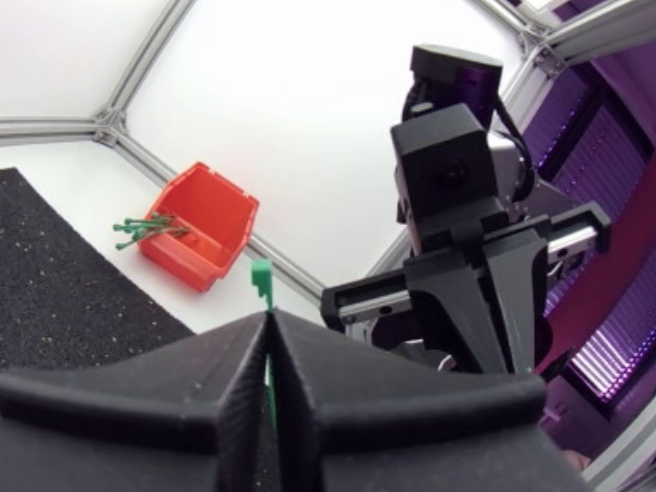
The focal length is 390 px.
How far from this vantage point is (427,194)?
0.18 m

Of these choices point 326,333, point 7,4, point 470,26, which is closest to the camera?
point 326,333

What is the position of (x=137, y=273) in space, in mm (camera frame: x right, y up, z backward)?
(-271, -43, -509)

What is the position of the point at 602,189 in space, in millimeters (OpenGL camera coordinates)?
(2071, 358, -2353)

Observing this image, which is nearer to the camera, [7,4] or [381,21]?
[7,4]

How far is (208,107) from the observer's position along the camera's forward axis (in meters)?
0.78

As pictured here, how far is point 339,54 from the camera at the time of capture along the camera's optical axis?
0.74 meters

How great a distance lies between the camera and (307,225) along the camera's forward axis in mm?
841

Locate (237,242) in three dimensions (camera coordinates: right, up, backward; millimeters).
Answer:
(-140, 5, -592)

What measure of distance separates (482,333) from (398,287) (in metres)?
0.07

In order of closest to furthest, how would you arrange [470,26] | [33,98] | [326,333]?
[326,333], [33,98], [470,26]

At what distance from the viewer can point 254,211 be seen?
675mm

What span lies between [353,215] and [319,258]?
121mm

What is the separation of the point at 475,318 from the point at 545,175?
2.65 meters

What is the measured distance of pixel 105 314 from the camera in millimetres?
387

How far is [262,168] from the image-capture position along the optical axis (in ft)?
2.67

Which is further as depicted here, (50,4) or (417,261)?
(50,4)

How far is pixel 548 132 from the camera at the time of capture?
93.39 inches

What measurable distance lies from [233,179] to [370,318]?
2.245 feet

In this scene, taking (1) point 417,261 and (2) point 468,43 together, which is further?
(2) point 468,43

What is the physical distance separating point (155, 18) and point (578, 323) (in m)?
2.55

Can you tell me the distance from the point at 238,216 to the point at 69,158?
0.36m

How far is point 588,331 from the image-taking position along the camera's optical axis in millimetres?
1919
